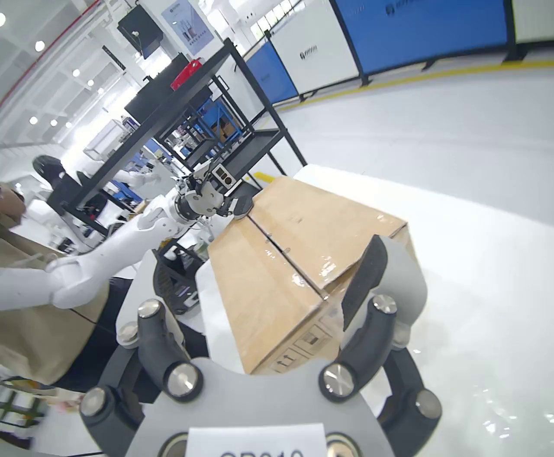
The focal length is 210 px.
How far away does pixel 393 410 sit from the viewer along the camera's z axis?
0.211 feet

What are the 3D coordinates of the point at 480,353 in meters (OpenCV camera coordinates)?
(0.251, 0.146, 0.228)

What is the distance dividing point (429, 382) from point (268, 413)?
310 mm

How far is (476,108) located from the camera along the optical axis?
4.000ft

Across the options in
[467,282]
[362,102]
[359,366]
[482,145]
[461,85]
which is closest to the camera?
[359,366]

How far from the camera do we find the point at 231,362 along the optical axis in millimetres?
437

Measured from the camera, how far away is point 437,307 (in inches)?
11.16

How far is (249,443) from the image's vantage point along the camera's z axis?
0.150 feet

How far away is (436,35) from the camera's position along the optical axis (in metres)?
1.596

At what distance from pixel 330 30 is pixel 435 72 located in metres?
1.296

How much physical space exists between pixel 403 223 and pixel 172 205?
1.416ft

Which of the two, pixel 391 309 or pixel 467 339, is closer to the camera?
pixel 391 309

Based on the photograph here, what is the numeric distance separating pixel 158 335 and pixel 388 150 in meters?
1.822

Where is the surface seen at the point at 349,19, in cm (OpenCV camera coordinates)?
(84.6, -226.7, 202.5)

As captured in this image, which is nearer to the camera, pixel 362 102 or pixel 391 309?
pixel 391 309

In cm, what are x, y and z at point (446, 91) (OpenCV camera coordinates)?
(140.1, -110.9, 150.7)

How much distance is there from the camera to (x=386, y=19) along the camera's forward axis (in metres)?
1.771

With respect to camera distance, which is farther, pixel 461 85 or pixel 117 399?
pixel 461 85

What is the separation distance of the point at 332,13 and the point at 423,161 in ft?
6.976

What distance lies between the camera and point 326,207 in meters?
0.298

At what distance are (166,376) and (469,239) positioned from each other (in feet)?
1.378

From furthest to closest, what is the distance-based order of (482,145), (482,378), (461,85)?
(461,85), (482,145), (482,378)

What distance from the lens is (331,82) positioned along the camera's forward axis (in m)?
2.884
